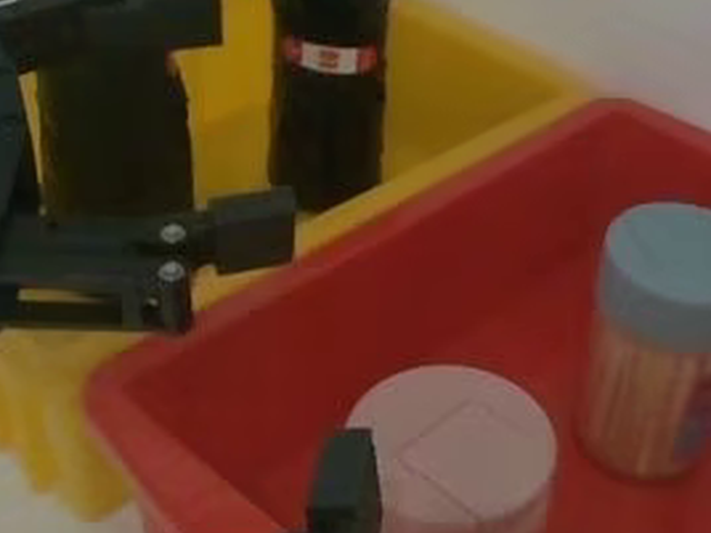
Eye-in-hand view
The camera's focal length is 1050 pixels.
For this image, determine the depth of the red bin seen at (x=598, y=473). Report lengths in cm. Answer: Roughly 33.2 cm.
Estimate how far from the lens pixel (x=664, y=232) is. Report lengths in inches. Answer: Roughly 11.9 in.
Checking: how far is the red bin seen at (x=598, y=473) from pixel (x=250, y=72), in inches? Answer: Roughly 9.9 in.
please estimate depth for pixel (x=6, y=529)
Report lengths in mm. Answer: Roughly 326 mm.
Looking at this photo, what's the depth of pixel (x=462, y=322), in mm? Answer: Roughly 373 mm.
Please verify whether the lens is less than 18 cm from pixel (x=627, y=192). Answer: No.
